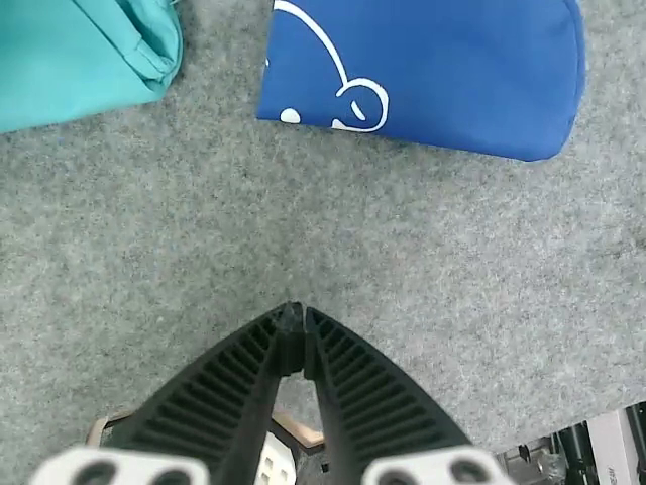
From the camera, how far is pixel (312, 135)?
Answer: roughly 238 mm
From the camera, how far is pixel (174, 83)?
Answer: roughly 225 mm
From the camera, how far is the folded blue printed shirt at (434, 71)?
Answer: roughly 218 mm
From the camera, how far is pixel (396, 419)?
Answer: roughly 89 mm
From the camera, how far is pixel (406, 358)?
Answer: roughly 262 mm
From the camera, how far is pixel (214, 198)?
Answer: roughly 235 mm
